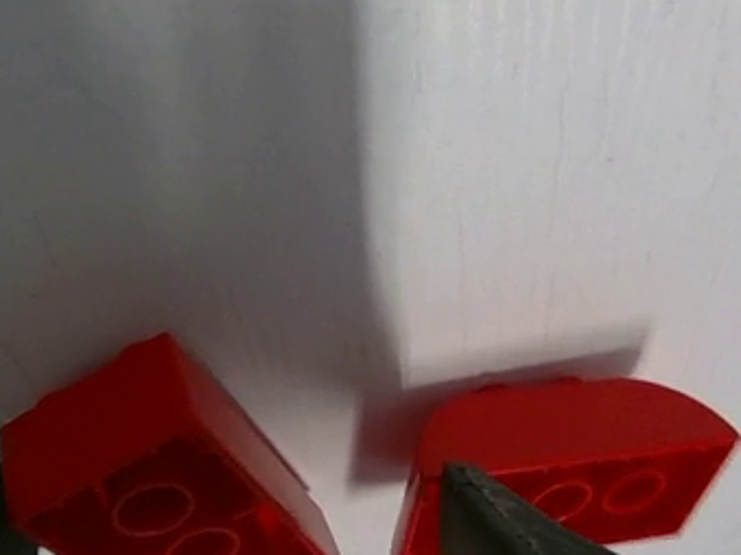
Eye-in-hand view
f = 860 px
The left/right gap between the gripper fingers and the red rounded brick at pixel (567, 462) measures 5.9 cm right.
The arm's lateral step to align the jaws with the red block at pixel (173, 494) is 0.9 cm left.
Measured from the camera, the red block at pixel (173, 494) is 13.1 cm away.
